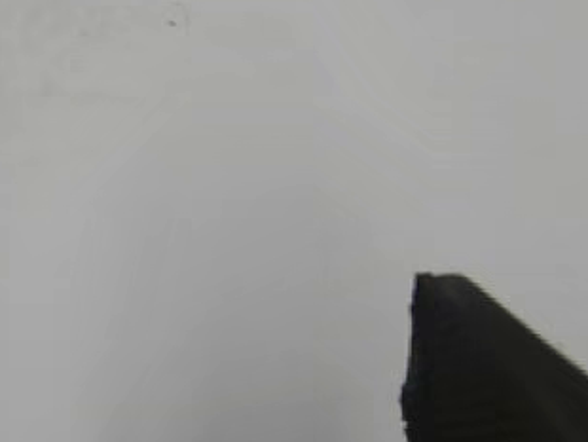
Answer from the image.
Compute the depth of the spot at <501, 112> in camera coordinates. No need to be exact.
462 millimeters.

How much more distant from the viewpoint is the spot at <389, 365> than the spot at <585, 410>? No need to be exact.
289 millimeters.

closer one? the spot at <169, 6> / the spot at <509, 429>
The spot at <509, 429>.

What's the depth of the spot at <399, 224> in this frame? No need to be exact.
417 millimeters.

